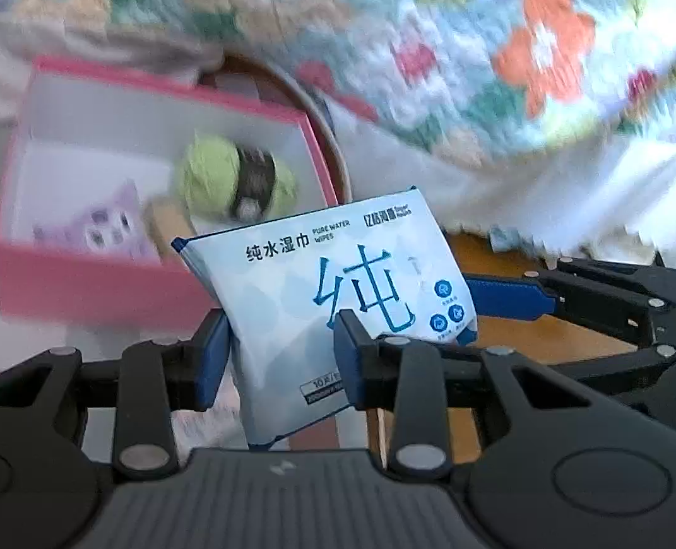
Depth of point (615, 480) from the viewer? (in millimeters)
approximately 55 millimeters
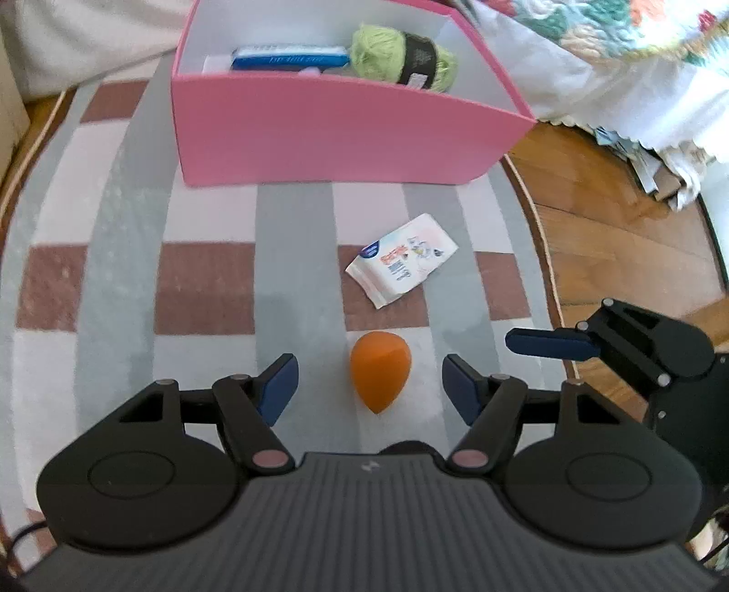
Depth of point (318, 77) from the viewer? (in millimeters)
approximately 169 millimeters
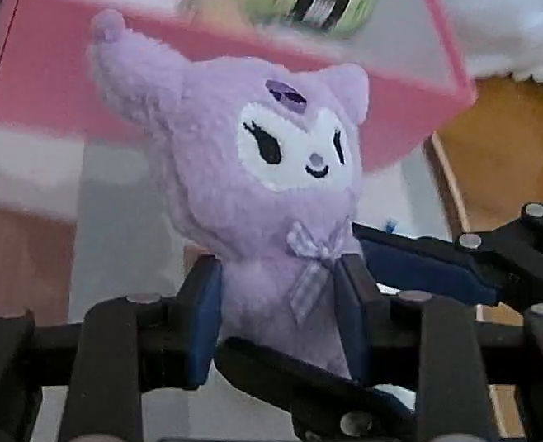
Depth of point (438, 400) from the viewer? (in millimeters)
approximately 73 millimeters
